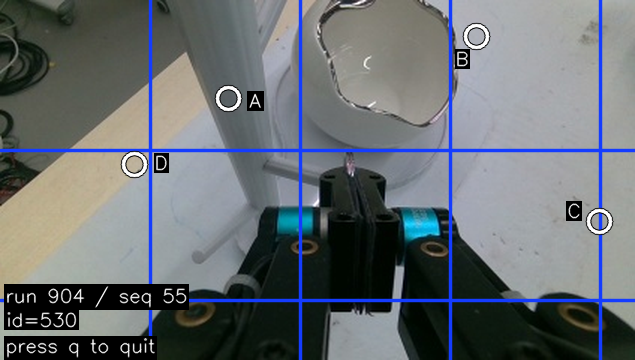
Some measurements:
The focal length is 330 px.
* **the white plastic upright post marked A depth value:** 98 millimeters
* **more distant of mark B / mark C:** mark B
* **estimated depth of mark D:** 307 millimeters
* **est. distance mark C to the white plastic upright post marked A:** 358 millimeters
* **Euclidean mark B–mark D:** 402 millimeters
